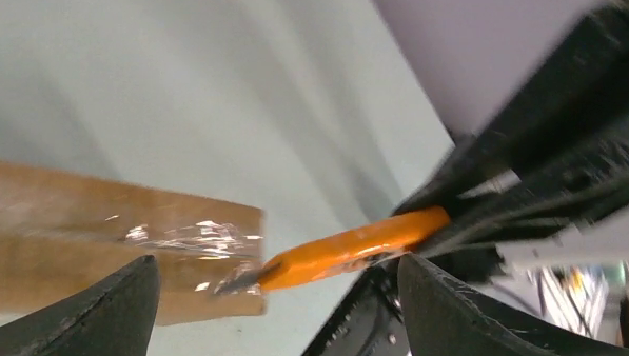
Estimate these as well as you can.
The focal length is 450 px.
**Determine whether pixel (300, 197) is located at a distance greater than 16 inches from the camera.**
Yes

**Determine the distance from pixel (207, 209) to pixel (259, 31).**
~37.0 centimeters

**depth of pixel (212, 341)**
~45.6 centimeters

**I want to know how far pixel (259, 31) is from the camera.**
~60.3 centimeters

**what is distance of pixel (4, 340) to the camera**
~7.4 centimeters

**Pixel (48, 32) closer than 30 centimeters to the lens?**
No

